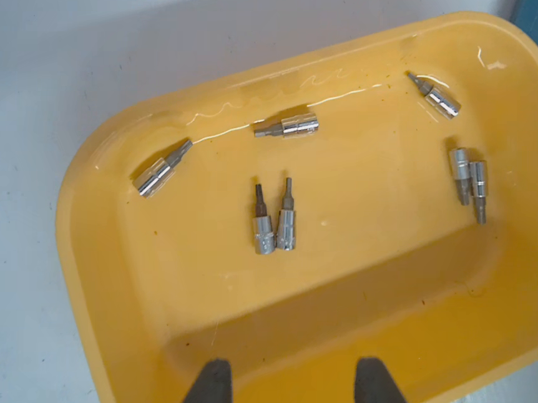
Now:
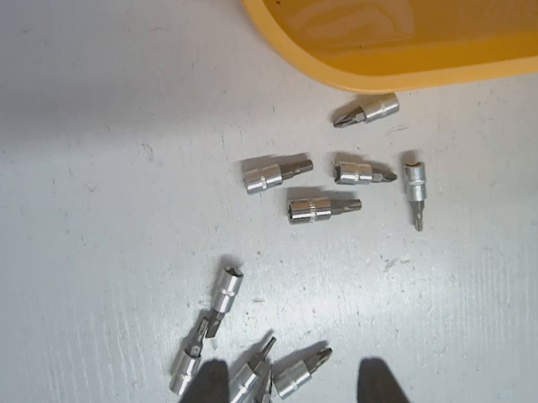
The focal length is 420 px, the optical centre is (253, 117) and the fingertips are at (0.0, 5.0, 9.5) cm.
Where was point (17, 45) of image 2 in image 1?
out of view
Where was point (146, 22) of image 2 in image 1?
[80, 389]
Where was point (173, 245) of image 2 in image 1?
out of view
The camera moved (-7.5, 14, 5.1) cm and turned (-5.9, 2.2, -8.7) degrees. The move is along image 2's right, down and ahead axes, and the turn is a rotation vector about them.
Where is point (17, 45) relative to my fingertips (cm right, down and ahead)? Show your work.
Match in image 1: out of view, so can't triangulate
Depth by eye ≈ 17.8 cm
Right of the camera ≈ -10.1 cm
Down from the camera ≈ -2.9 cm
From the fingertips = (right, down, depth) − fingertips = (-10.1, -2.9, 17.8) − (0.0, 5.0, 9.5) = (-10.1, -7.9, 8.3) cm
Between the fingers? no
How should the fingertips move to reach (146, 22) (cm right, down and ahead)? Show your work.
Match in image 1: (80, 389)
Lens distortion: small, but non-square pixels can throw off triangulation
Depth by eye ≈ 18.8 cm
Right of the camera ≈ -4.8 cm
Down from the camera ≈ -4.0 cm
From the fingertips = (right, down, depth) − fingertips = (-4.8, -4.0, 18.8) − (0.0, 5.0, 9.5) = (-4.8, -9.0, 9.3) cm
Between the fingers? no
